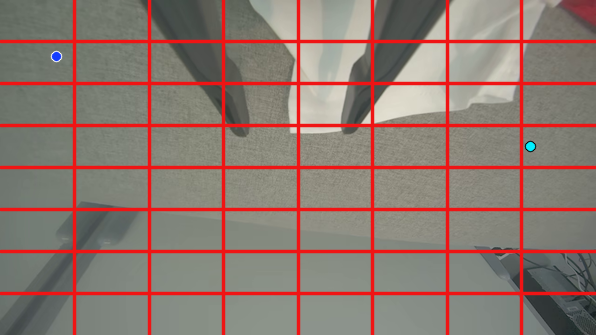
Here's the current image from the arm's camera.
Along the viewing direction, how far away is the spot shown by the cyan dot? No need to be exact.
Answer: 168mm
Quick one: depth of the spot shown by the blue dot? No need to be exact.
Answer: 105mm
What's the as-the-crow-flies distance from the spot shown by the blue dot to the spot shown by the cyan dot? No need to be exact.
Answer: 303mm
